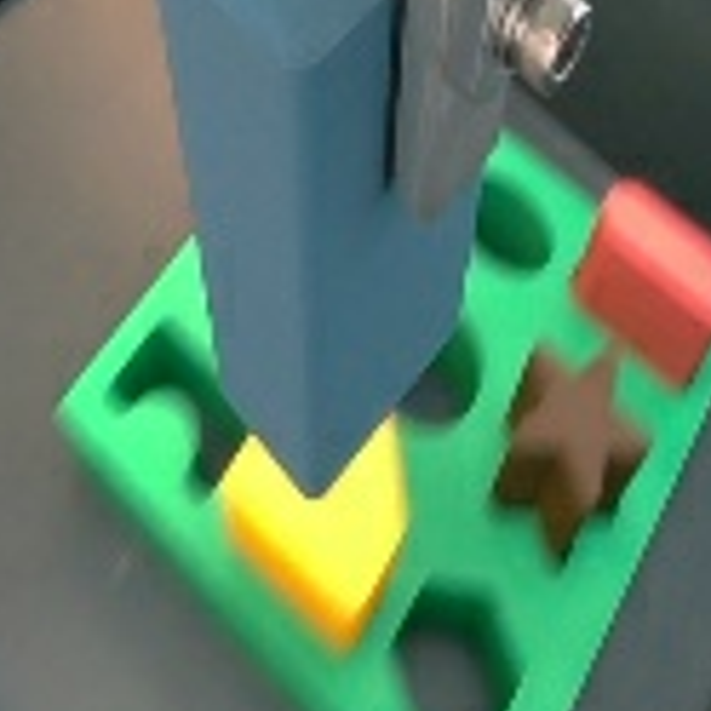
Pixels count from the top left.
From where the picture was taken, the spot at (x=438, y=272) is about 19.8cm away.
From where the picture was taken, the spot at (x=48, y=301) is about 47.0cm away.
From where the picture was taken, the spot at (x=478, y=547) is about 39.0cm away.
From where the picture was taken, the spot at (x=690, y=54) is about 47.0cm away.
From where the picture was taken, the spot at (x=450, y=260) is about 20.0cm away.
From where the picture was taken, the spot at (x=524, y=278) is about 43.9cm away.
